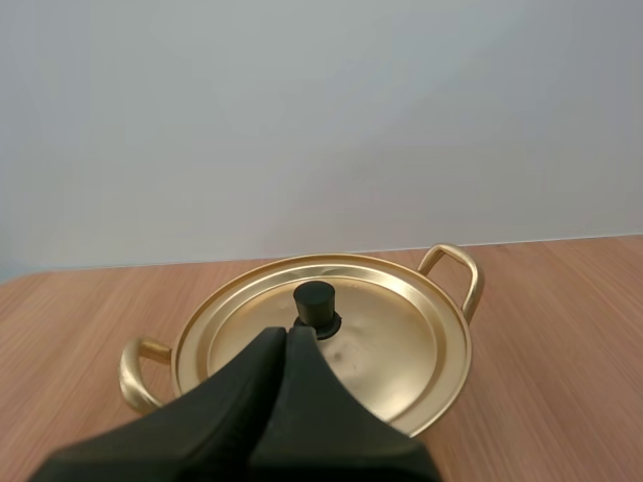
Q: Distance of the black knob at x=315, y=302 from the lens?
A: Its depth is about 22.0 cm.
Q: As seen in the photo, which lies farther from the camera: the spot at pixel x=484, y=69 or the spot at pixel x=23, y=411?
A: It would be the spot at pixel x=484, y=69.
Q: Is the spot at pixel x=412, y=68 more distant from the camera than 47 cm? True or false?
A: false
